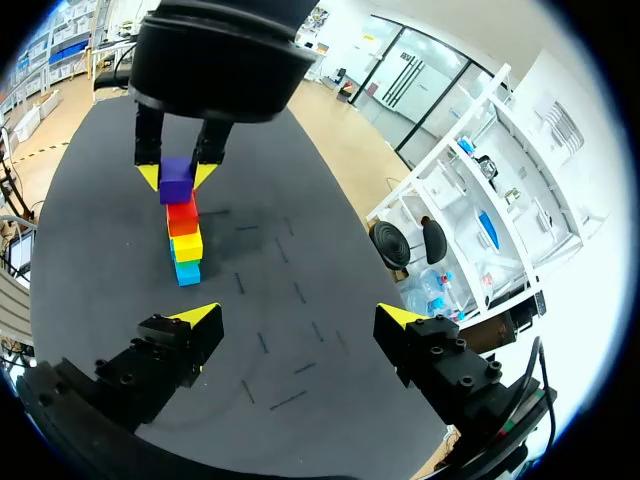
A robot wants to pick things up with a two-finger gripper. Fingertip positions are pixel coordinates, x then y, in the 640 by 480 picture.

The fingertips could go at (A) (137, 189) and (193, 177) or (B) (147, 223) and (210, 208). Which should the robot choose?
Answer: B

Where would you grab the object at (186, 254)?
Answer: [[159, 234], [208, 224]]

